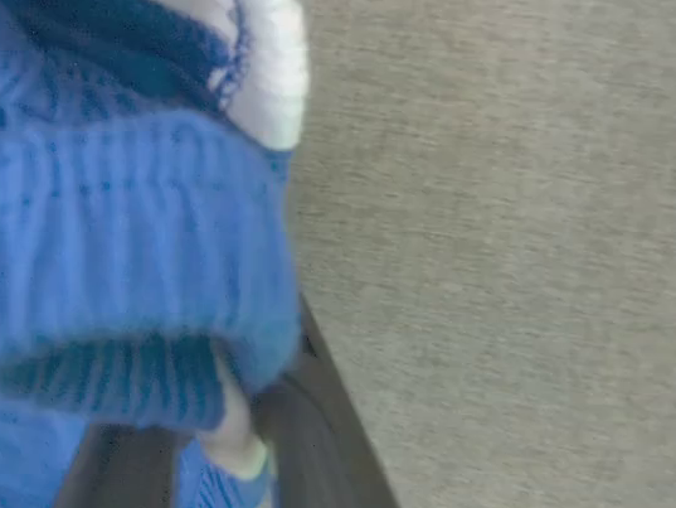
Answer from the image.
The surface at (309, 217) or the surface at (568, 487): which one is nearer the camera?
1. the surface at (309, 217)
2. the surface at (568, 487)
1. the surface at (309, 217)
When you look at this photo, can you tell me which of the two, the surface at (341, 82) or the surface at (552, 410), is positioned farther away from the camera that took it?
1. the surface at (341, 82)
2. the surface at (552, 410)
2. the surface at (552, 410)
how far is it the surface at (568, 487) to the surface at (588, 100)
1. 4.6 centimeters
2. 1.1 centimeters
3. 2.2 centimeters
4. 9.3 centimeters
4. 9.3 centimeters
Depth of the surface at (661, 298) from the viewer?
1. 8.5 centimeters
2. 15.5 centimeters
2. 15.5 centimeters
